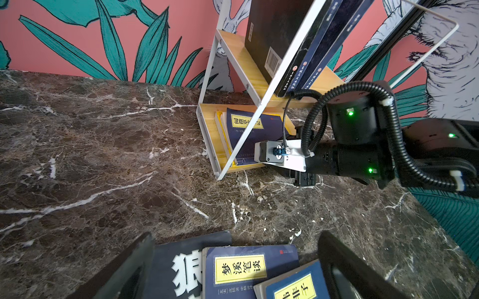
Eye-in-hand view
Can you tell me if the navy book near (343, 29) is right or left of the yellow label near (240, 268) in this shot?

Right

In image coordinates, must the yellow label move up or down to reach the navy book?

Up

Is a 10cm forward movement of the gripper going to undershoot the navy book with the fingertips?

Yes

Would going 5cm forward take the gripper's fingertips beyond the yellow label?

No

